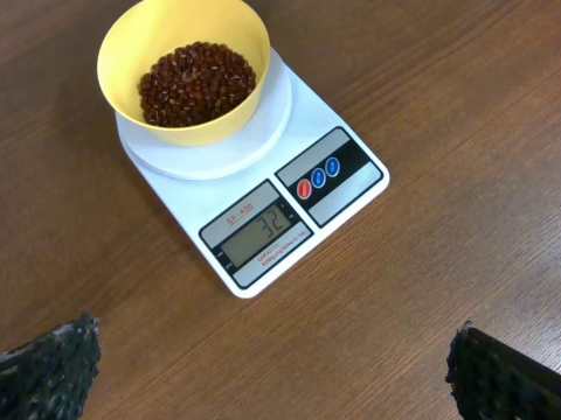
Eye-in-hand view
1. whats closer to the camera the spot at (520, 282) or the spot at (367, 61)
The spot at (520, 282).
2. Determine the distance from the bowl located at (184, 68) to the scale located at (255, 175). Roughly is fine.
10 centimetres.
3. How far is the bowl located at (184, 68) from where the picture was taken? Roughly is fine.
30 centimetres.
4. Under 20 centimetres from the camera, the scale located at (255, 175)? Write 1 for yes and 0 for no.
0
5. What distance separates the spot at (540, 197) from the camera? Roughly is fine.
30 centimetres.
